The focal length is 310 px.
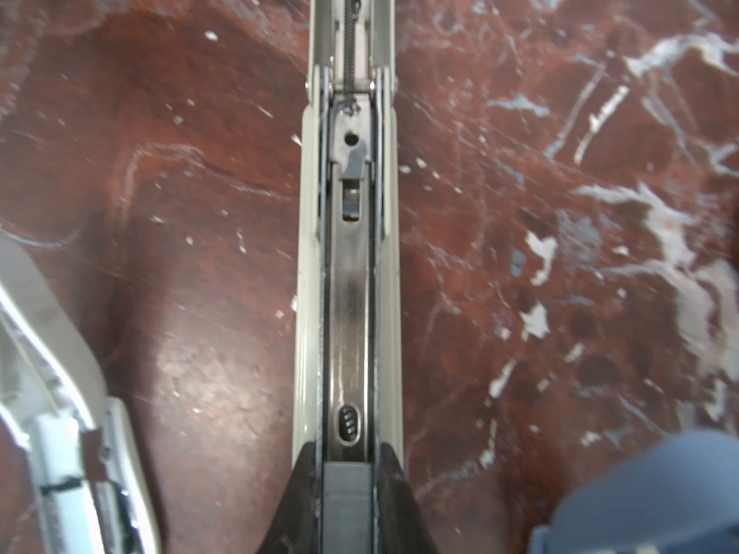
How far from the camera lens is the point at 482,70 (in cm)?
11.8

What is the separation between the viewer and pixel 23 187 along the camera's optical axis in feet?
0.34

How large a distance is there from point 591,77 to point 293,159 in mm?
111

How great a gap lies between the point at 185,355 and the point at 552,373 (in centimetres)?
12.8

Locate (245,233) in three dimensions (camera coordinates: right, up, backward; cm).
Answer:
(-4.4, 1.4, -10.8)

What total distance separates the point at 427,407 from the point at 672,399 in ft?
0.28

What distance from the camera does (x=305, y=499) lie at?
0.203ft

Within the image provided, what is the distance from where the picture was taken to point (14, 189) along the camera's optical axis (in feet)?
0.34

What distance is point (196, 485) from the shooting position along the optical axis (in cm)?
10.2

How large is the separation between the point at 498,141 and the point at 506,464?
10.6 centimetres

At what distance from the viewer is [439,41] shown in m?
0.12

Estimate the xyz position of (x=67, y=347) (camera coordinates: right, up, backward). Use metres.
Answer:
(-0.088, -0.019, -0.084)

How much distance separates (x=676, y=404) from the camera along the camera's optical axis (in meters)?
0.12

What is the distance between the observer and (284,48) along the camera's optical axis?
11.3 centimetres
